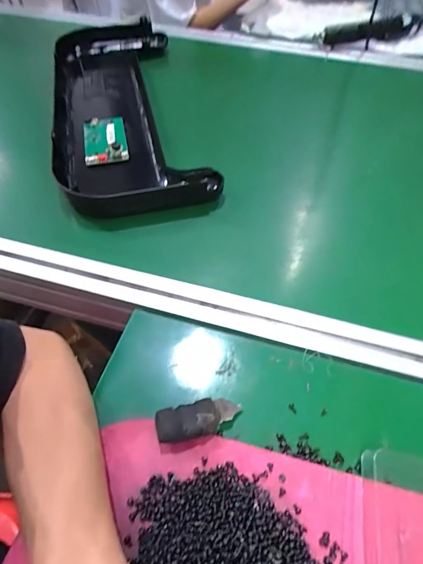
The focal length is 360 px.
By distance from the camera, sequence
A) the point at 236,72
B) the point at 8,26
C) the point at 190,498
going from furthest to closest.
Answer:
the point at 8,26 → the point at 236,72 → the point at 190,498

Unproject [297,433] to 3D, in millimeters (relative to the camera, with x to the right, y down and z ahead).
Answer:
(73, 130, 308)

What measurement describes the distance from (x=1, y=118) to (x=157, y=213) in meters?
0.819

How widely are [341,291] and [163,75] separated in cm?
58.5

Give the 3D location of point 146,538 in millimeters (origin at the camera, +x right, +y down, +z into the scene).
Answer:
(-47, 183, 257)

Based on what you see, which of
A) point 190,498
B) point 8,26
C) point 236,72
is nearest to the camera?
point 190,498

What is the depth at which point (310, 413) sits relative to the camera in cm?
31.7

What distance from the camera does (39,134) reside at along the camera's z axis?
39.62 inches

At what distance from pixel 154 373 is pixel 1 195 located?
1047 mm

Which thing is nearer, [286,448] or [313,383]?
[286,448]

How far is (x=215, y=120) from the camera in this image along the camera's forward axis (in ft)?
2.920

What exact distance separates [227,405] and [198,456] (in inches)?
1.94

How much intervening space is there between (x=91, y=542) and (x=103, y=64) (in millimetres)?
786

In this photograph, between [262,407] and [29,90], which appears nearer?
[262,407]

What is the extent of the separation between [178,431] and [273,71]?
0.770m

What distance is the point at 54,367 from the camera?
12.11 inches

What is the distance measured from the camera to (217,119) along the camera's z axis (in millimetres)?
887

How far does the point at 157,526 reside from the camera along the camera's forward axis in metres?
0.260

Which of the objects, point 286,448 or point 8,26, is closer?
point 286,448

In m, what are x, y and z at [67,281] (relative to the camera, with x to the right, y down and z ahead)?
(-0.160, -0.001, 0.401)

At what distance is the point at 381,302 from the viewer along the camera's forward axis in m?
0.733

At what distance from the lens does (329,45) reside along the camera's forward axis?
694 millimetres

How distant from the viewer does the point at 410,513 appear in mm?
266
